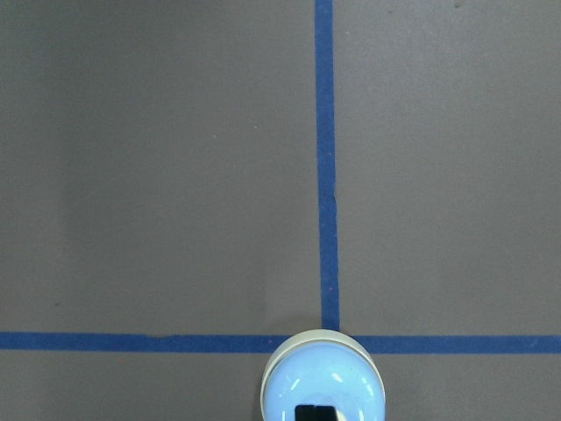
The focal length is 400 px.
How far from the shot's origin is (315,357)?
19.4cm

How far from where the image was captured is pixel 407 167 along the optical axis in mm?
222

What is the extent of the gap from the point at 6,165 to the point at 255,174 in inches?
5.59

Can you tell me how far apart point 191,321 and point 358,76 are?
164mm

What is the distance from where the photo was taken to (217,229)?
8.84 inches

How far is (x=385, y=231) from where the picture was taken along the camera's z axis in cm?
22.2

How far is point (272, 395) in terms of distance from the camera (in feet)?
0.63

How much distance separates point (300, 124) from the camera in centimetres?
22.4

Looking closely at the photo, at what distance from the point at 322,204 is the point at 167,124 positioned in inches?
3.82

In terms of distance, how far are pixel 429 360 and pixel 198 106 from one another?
189 millimetres

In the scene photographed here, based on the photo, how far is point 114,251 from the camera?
0.23 metres

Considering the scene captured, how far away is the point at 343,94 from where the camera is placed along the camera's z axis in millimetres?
224

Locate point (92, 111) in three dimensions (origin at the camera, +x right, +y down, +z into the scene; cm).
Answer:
(-10.6, -5.5, 22.8)

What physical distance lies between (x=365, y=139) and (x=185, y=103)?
103 mm

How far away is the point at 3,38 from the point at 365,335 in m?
0.27

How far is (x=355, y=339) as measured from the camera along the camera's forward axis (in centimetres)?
22.0

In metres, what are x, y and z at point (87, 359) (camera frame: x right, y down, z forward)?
(-0.108, 0.084, 0.225)

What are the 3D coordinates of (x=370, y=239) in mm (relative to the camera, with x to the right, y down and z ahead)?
(49, 17, 222)
